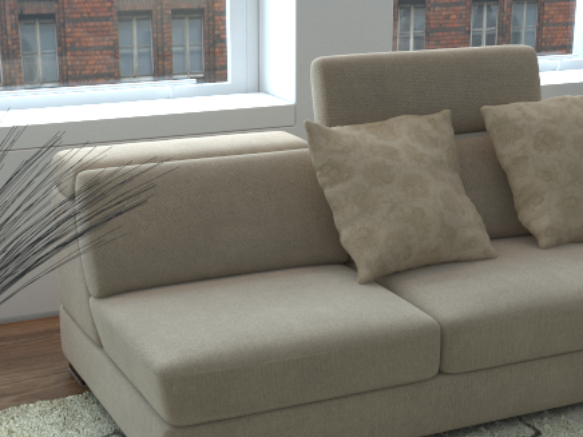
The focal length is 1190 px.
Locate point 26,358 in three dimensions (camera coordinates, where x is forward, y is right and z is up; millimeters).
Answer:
(3758, -842, -446)

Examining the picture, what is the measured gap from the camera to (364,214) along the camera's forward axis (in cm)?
333

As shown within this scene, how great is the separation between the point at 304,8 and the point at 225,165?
1.08 m

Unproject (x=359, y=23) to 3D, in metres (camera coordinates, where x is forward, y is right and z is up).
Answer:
(4.37, 0.25, 0.71)

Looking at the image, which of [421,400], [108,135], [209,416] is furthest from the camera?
[108,135]

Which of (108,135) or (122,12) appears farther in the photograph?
(122,12)

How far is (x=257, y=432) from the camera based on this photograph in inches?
113

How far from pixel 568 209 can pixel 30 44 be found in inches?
76.9

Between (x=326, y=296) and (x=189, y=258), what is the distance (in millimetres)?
403

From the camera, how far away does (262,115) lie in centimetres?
430

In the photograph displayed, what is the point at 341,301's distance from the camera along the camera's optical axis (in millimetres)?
3115

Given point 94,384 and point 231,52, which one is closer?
point 94,384

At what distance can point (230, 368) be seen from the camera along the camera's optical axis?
110 inches

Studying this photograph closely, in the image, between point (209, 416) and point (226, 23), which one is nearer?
point (209, 416)

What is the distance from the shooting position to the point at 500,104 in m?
3.79

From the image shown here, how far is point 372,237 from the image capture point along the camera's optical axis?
10.8 feet

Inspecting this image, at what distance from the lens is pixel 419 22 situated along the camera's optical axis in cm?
487

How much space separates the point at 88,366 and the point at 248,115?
4.20 feet

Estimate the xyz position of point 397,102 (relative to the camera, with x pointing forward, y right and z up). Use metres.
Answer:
(3.63, 0.32, 0.35)

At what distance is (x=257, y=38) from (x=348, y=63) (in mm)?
1065

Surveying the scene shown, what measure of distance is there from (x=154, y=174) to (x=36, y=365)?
82 centimetres

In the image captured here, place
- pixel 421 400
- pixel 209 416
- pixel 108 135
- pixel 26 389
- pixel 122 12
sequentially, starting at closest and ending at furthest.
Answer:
pixel 209 416 < pixel 421 400 < pixel 26 389 < pixel 108 135 < pixel 122 12

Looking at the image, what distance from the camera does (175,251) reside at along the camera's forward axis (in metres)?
3.25
